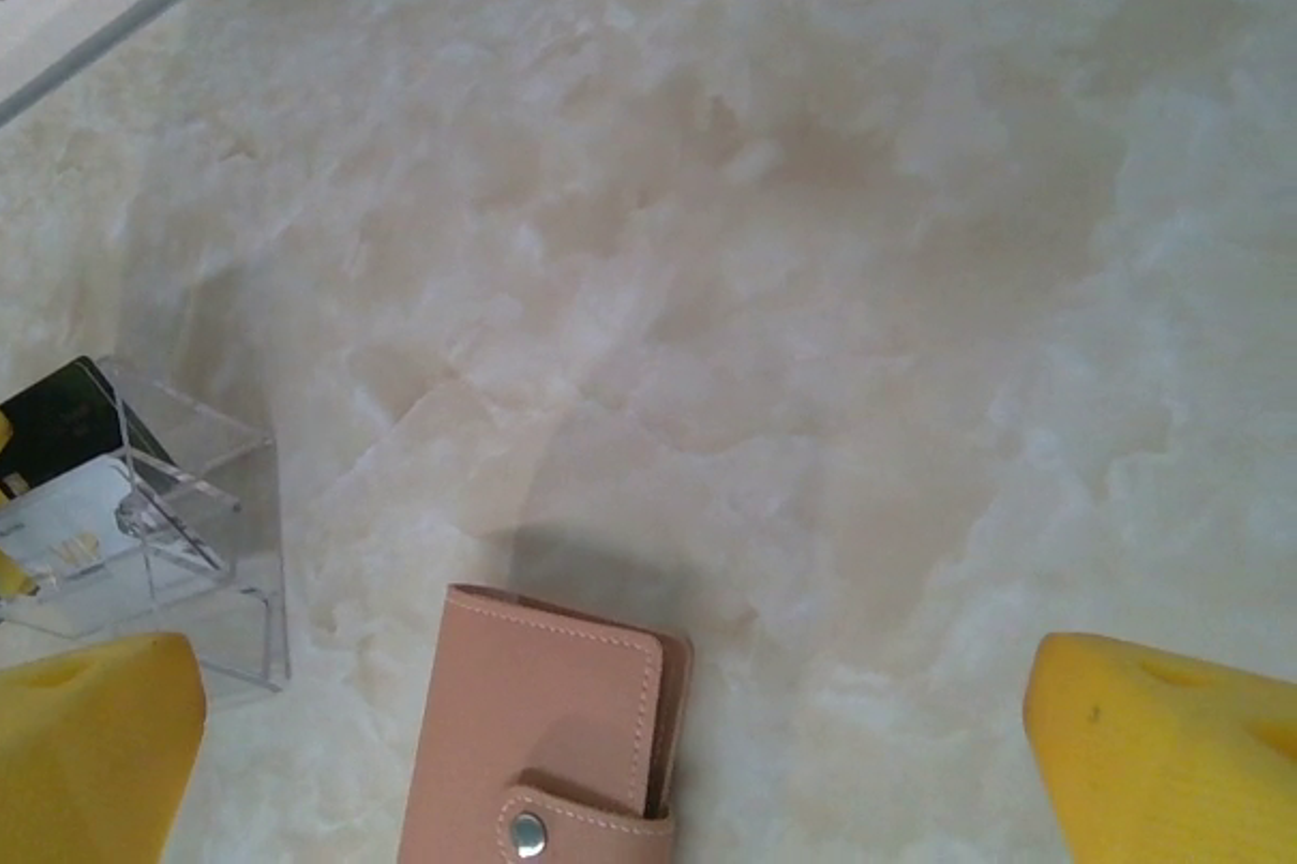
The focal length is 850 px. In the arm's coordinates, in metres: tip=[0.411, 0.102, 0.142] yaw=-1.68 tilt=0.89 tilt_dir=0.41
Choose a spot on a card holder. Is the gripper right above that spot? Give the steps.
Card holder: at (547, 740)
Going straight down, the gripper lands at: (901, 640)
Offset right in the image ≈ -0.084 m
Offset up in the image ≈ -0.024 m
Image right, in the arm's axes = (cos(yaw), sin(yaw)) = (cos(-1.68), sin(-1.68)) = (-0.109, -0.994)
Image up, in the arm's axes = (-sin(yaw), cos(yaw)) = (0.994, -0.109)
Move = offset right * image right + offset up * image up = -0.084 * (-0.109, -0.994) + (-0.024) * (0.994, -0.109) = (-0.015, 0.086) m
New position = tip + move = (0.411, 0.102) + (-0.015, 0.086) = (0.396, 0.188) m
Distance to move = sqrt((-0.015)^2 + 0.086^2) = 0.087 m
Lined up (within 0.02 m)? 0.087 >= 0.02, so no
